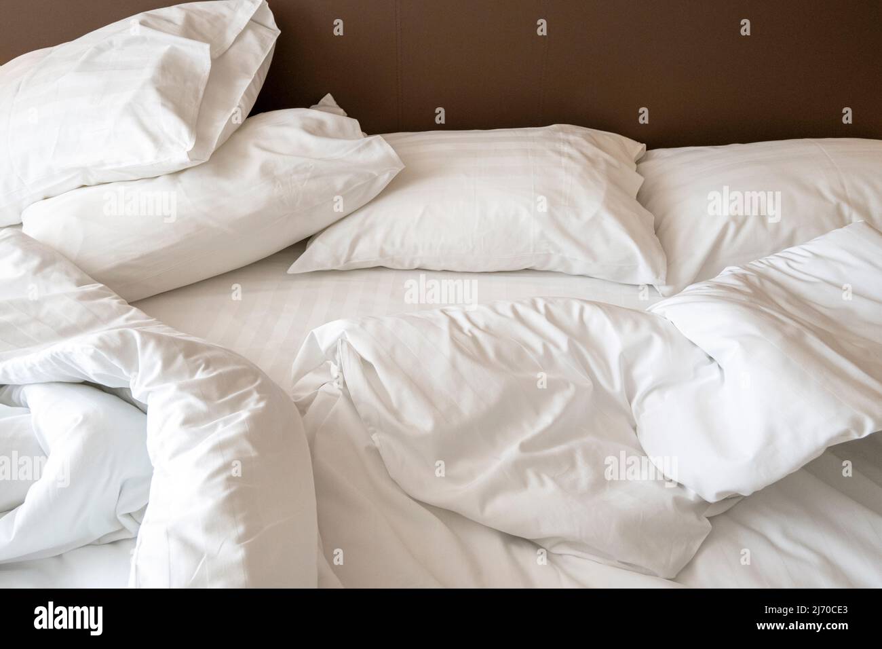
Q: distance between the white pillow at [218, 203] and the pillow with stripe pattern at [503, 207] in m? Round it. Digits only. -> 0.5
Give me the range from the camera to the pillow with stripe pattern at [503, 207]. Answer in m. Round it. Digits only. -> 2.1
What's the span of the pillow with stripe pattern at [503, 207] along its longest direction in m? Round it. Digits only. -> 0.6
